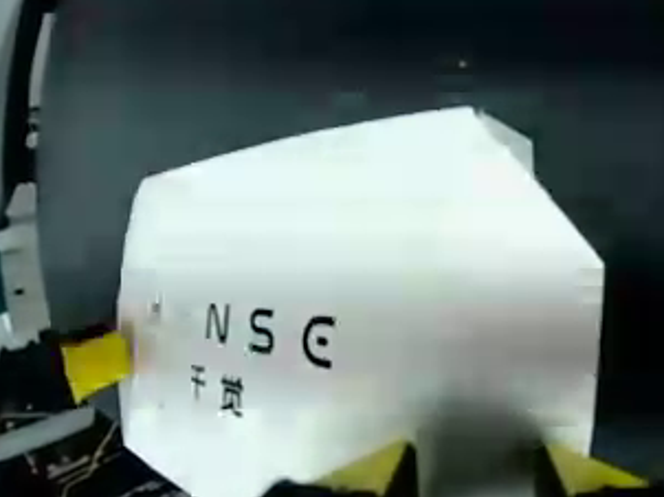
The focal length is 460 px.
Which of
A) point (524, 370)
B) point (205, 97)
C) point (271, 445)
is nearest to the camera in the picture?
point (524, 370)

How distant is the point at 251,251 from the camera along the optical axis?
0.178 m

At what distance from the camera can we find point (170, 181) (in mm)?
225

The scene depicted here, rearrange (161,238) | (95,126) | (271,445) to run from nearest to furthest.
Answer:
1. (271,445)
2. (161,238)
3. (95,126)

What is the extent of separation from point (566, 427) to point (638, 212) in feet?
0.232

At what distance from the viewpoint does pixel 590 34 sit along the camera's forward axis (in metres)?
0.123

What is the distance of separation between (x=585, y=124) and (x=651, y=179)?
0.092ft

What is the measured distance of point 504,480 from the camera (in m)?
0.112

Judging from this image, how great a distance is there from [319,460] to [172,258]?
116 mm

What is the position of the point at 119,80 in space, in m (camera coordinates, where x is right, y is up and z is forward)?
(-0.199, 0.145, 0.364)

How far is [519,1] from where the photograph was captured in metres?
0.138

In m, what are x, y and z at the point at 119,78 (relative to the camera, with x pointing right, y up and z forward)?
(-0.200, 0.148, 0.365)

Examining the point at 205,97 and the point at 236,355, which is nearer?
the point at 236,355

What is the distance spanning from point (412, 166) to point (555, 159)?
48 millimetres

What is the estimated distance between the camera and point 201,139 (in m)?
0.269

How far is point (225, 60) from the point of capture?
25.2 centimetres

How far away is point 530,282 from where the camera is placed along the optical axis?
0.372 feet

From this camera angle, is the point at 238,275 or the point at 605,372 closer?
the point at 605,372

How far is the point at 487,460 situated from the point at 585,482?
4.7 cm

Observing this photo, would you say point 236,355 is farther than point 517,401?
Yes

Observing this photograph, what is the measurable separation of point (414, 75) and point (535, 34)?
5.0 centimetres

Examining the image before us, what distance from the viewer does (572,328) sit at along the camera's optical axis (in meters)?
0.107

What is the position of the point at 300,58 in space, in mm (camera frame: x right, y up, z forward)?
(-20, 90, 210)
